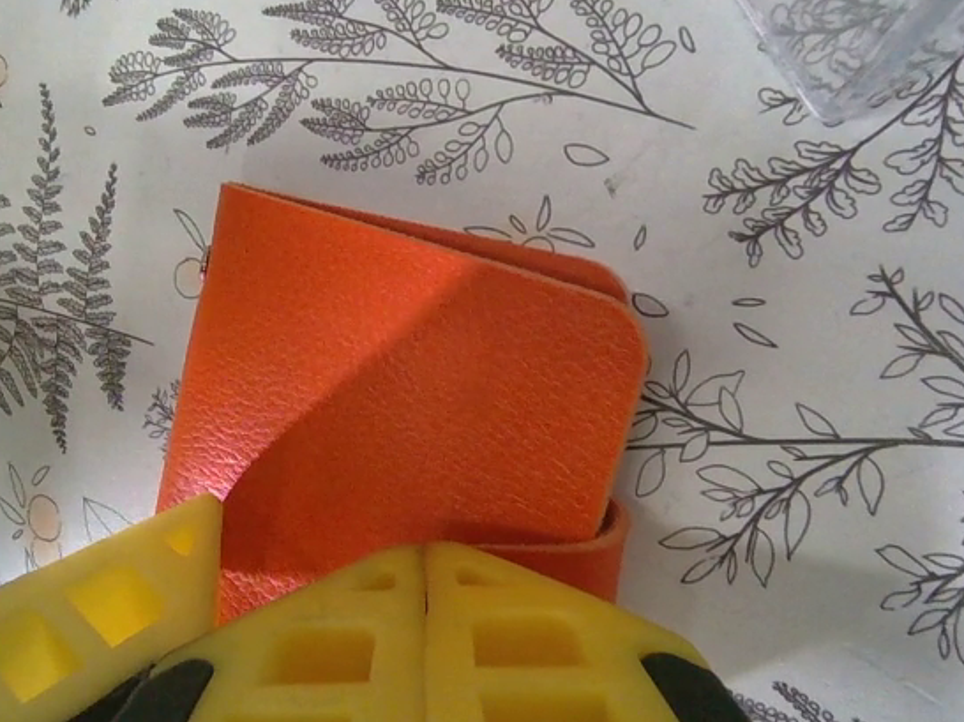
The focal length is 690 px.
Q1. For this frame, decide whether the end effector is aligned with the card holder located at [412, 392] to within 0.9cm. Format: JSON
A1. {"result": false}

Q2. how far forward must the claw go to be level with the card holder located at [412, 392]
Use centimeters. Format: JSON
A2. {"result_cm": 1.4}

